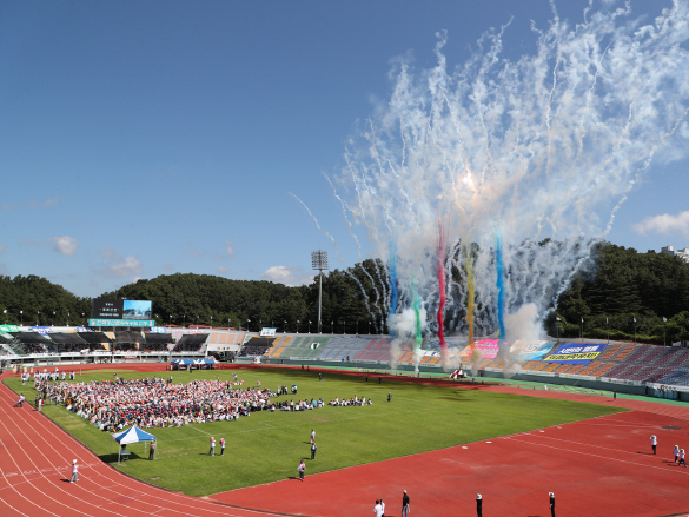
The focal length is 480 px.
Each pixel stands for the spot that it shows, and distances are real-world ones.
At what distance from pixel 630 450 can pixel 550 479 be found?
9.18m

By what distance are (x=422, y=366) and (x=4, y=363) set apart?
2525 inches

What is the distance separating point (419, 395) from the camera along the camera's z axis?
51235 millimetres

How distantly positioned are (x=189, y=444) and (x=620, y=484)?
76.3 feet

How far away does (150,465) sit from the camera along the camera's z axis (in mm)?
24750

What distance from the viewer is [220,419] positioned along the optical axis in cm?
3674

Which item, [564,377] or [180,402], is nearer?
[180,402]

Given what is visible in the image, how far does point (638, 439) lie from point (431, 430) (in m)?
13.5

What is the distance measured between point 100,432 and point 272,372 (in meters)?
41.9

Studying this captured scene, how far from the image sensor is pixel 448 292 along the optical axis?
259ft

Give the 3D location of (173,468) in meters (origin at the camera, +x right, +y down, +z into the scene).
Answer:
(-8.47, 10.43, 24.29)

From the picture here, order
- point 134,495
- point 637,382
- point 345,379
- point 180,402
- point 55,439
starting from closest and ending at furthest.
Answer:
1. point 134,495
2. point 55,439
3. point 180,402
4. point 637,382
5. point 345,379

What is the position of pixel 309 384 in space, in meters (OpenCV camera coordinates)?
(-4.25, 15.34, 58.87)

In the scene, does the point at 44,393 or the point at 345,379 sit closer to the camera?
the point at 44,393

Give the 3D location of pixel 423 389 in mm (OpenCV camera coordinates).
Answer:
(9265, 15315, 56230)

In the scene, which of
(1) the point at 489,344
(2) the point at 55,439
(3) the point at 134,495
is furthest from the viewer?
(1) the point at 489,344

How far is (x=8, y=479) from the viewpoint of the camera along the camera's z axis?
22.4 m

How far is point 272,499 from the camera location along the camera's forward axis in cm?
2021

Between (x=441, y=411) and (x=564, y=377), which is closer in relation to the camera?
(x=441, y=411)

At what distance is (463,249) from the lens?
62.4 meters

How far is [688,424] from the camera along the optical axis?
118 ft

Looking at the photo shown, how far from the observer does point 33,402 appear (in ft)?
141

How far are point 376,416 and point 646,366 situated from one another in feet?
120
